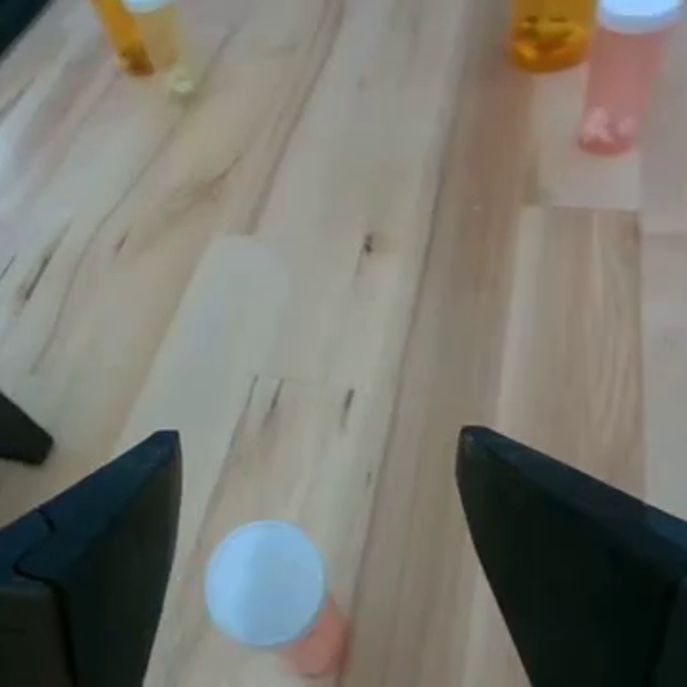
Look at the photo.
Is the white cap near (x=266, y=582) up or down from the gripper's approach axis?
down
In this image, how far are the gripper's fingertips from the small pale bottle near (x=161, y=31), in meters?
~0.293 meters
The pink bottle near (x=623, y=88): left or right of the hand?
right
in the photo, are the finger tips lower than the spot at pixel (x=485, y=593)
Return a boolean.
false
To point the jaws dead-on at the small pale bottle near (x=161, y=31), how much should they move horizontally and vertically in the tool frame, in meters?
0.065 meters to the left, then 0.103 meters up
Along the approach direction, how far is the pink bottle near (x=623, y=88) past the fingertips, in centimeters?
~16.5 centimeters
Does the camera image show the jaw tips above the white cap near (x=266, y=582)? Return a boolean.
true
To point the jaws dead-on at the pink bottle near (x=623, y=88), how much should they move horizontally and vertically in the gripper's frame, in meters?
0.131 meters to the right, then 0.070 meters up
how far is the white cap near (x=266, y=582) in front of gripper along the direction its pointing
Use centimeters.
~0.9 centimeters
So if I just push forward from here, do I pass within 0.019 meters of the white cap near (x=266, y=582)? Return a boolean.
false
